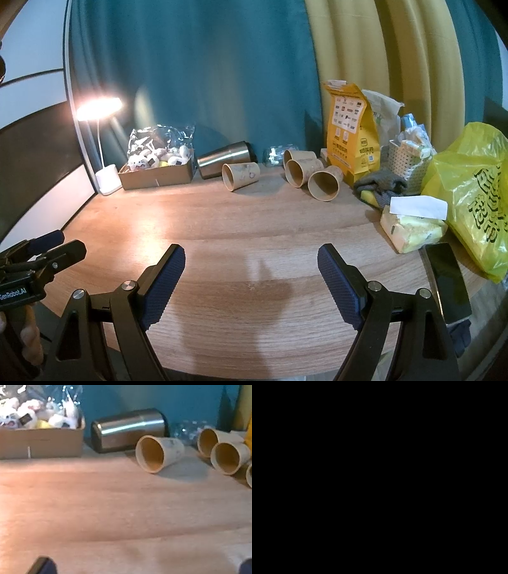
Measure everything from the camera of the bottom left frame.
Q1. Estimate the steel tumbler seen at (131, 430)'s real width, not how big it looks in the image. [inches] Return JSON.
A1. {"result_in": 3.1}

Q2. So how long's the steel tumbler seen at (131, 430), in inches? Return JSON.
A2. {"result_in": 6.7}

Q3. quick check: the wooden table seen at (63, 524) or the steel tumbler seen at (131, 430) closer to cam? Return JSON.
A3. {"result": "wooden table"}

